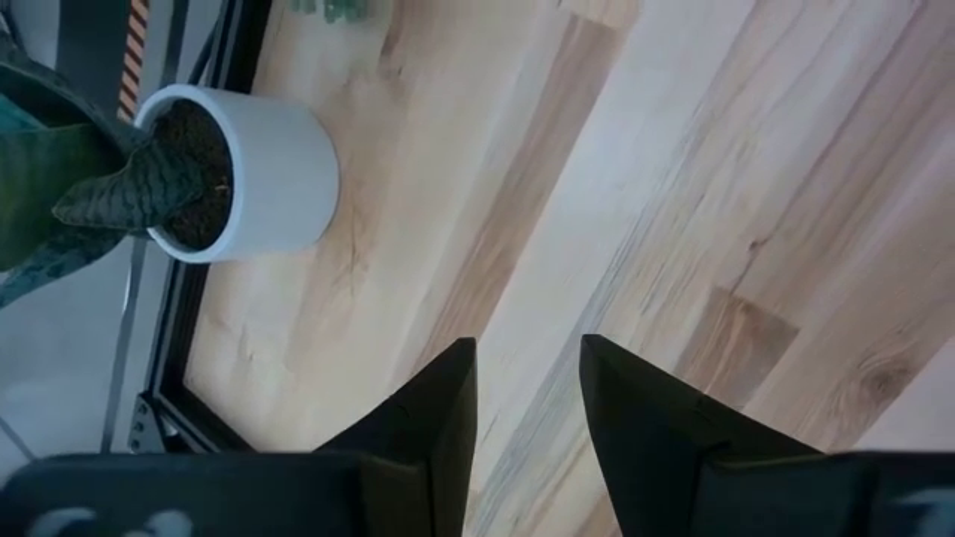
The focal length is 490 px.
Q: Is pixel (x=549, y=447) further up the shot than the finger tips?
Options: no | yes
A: no
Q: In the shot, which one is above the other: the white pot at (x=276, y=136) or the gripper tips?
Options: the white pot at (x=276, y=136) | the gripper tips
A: the white pot at (x=276, y=136)
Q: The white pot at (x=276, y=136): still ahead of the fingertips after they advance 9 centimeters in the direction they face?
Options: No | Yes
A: Yes
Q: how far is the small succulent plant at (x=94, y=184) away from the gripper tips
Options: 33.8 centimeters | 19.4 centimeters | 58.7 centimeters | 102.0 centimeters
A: 19.4 centimeters
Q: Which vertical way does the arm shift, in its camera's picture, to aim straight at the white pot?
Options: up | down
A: up
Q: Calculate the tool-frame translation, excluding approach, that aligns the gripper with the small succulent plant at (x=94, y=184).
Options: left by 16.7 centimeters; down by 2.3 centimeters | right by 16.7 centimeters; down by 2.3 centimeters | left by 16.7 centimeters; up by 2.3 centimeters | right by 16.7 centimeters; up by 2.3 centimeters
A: left by 16.7 centimeters; up by 2.3 centimeters
